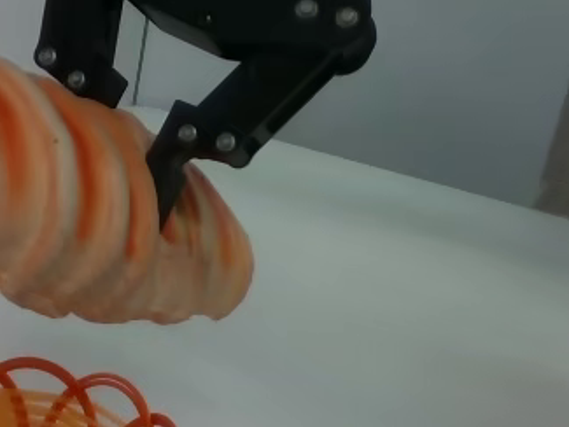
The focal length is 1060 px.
Prompt: Guess how far the spot at pixel 527,301 is from the lens.
Response: 63.3 centimeters

Prompt: Give the depth of the spot at pixel 121,356 relative to the camera.
Response: 46.8 centimeters

Prompt: Which one is less deep in the scene, the spot at pixel 491,282 or the spot at pixel 251,111?
Response: the spot at pixel 251,111

Prompt: Tell me how far into the scene the spot at pixel 540,335 sits, measured from the camera.
Response: 58.6 centimeters

Prompt: Please tell me the depth of the spot at pixel 363,265 as seen from the camera.
Response: 64.1 centimeters

